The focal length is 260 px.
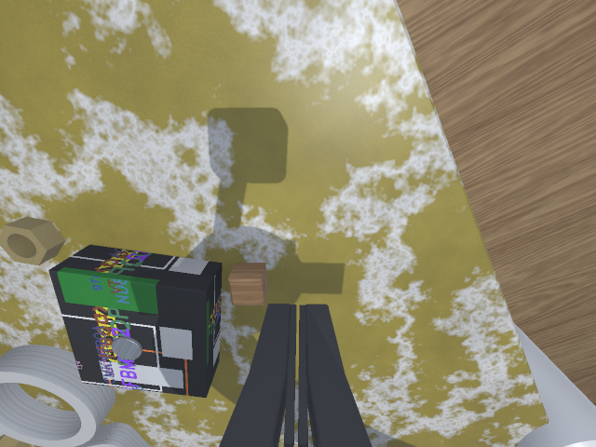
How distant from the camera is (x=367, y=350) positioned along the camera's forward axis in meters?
0.203

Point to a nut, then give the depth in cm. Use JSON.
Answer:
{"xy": [37, 234], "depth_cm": 15.6}

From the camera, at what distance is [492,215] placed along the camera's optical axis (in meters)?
0.980

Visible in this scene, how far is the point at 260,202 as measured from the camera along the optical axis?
0.156 metres

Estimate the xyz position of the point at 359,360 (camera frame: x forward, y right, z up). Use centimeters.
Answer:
(20.8, 5.0, -11.1)

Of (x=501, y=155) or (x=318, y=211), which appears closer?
(x=318, y=211)

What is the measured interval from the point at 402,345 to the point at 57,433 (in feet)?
1.023

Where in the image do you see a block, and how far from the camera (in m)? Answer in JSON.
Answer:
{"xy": [248, 284], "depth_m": 0.156}

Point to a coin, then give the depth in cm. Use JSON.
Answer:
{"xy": [127, 347], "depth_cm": 16.2}

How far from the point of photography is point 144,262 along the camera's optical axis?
16.2 cm

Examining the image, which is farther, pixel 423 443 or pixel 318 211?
pixel 423 443

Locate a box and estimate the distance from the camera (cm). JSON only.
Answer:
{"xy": [143, 313], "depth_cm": 15.3}

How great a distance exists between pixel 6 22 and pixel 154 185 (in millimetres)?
96

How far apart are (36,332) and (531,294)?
1.545 metres

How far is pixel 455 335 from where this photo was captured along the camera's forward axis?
194 mm

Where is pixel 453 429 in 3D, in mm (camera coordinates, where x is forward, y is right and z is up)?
(242, 145, -193)

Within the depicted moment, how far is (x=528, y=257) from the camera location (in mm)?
1048

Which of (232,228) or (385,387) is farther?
(385,387)

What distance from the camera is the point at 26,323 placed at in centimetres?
20.2

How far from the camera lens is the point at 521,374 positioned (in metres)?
0.209

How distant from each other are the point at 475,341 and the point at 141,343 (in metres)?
0.237
